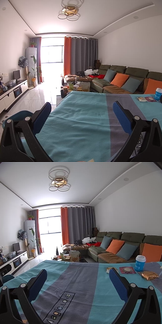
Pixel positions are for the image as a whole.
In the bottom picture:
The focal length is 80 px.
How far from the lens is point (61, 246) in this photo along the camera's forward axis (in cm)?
392.6

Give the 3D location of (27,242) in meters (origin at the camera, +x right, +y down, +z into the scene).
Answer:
(-2.329, -0.060, 2.767)

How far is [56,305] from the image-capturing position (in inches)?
6.10

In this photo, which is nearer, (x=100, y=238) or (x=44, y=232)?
(x=100, y=238)

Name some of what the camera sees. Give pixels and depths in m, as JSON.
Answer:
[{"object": "table", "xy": [89, 281], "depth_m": 0.281}]

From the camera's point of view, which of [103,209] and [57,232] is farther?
[57,232]

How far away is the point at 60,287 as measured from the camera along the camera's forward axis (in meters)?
0.25

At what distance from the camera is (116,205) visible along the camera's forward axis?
2.03 metres

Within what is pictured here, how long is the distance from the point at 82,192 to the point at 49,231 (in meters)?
2.50

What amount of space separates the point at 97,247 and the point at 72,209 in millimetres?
2387

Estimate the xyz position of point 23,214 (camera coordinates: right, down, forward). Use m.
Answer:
(-2.696, -1.435, 2.713)

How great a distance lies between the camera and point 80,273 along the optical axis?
0.34m

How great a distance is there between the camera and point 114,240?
1.80 meters

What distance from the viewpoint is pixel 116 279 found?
8.2 centimetres

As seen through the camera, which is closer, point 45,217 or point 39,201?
point 39,201

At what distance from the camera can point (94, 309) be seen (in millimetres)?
147

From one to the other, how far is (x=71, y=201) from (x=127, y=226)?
253.2cm

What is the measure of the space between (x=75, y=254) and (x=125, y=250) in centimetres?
100.1
